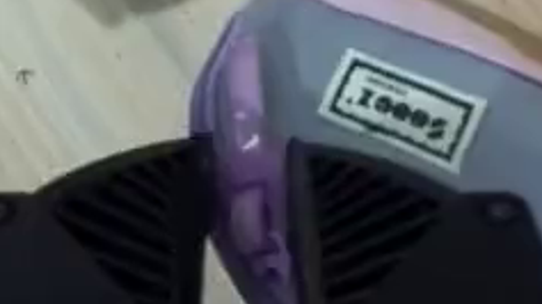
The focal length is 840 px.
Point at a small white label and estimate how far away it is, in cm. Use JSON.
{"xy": [385, 104], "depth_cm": 22.5}
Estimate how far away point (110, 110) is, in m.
0.332
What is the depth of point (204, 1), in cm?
29.6
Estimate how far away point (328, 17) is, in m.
0.234
